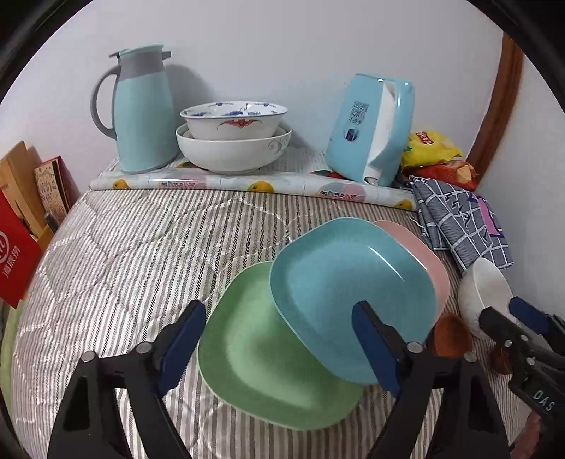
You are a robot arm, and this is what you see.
Who's farther from the camera here, the point at [406, 252] or the point at [172, 380]? the point at [406, 252]
Who's farther from the camera here, the point at [280, 334] or the point at [107, 143]? the point at [107, 143]
Who's farther from the camera here, the point at [431, 120] or the point at [398, 197]? the point at [431, 120]
Length of the straight line joining the point at [431, 120] and the point at [398, 197] (mm)? 308 mm
What distance is the point at [322, 382] from the camera at (mm)? 159 mm
If you stretched a string from the point at [107, 143] straight to the point at [406, 252], how long would it be (mm)? 653 mm
